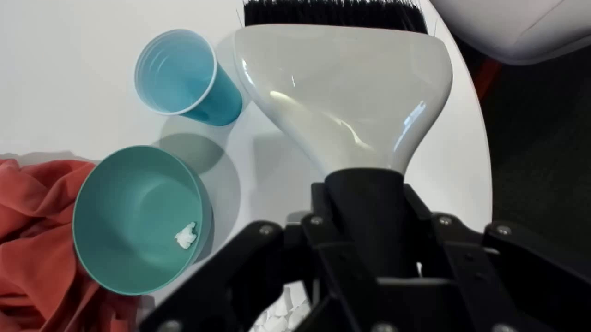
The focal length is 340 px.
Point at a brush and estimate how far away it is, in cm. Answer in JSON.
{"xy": [382, 14], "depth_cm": 18.1}
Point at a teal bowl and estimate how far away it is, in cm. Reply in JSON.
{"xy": [142, 198], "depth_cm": 45.9}
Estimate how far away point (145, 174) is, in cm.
44.9
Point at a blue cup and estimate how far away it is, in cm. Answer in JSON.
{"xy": [185, 86], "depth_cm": 40.0}
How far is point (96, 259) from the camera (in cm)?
40.7
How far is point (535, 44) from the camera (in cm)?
69.4
